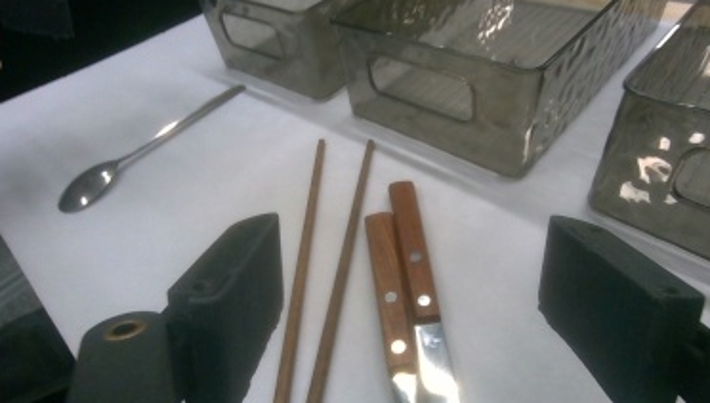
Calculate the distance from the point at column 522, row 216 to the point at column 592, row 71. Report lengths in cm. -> 11.8
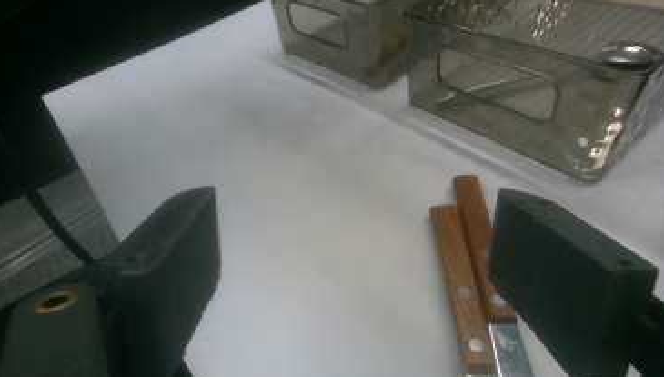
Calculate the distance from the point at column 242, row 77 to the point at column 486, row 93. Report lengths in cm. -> 23.6
